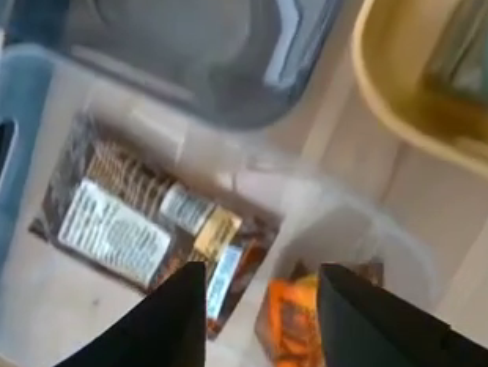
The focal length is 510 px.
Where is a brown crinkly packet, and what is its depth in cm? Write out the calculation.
Pixel: (126, 218)
Opposite edges: (54, 174), (249, 280)
Size in pixels = √((249 − 54)² + (280 − 174)²) = 222 px
Actual size ≈ 12.9 cm
Depth = focal length × actual size ÷ size in pixels = 510 × 12.9 ÷ 222 = 29.6 cm
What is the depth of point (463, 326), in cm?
26.6
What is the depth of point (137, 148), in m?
0.28
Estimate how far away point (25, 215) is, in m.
0.32
